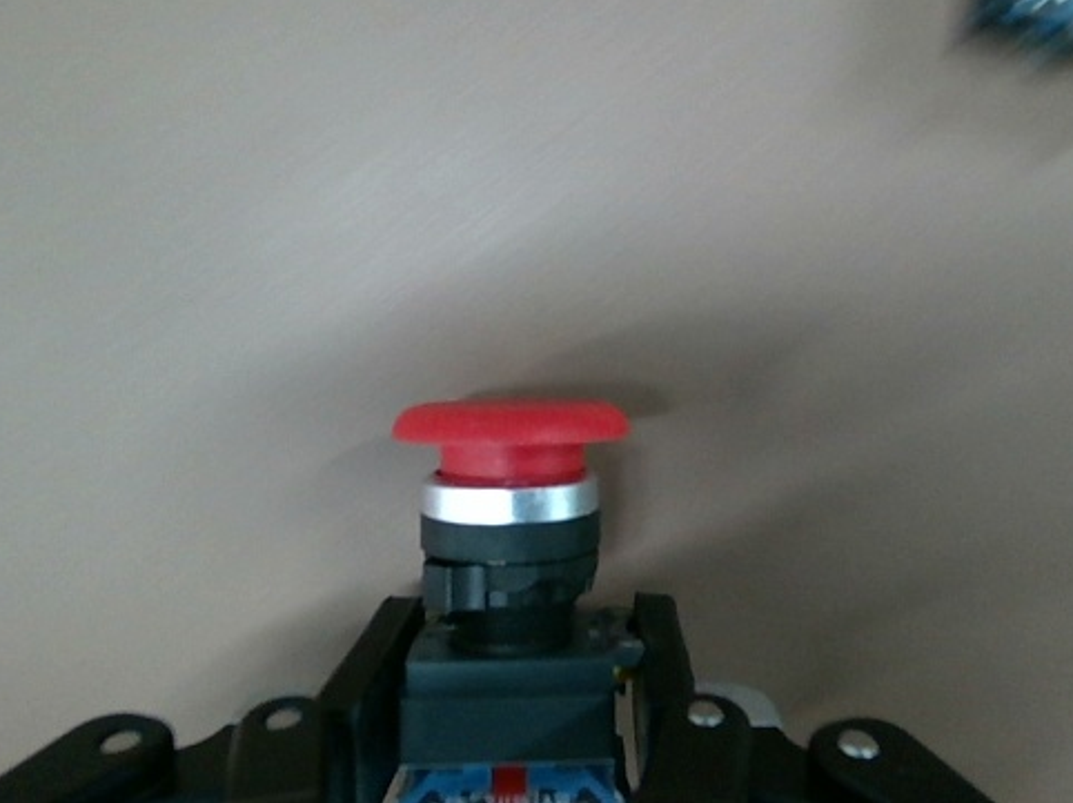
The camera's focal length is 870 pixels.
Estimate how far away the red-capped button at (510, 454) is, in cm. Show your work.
Real size ~ 1.3 cm
Endpoints: (510, 401), (510, 486)
Apparent size = 486 - 401 = 85 px
Depth = focal length * real size / apparent size = 870 * 1.3 / 85 = 13.3 cm
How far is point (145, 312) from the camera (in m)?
0.162
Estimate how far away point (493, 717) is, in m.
0.128
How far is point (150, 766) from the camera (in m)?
0.105
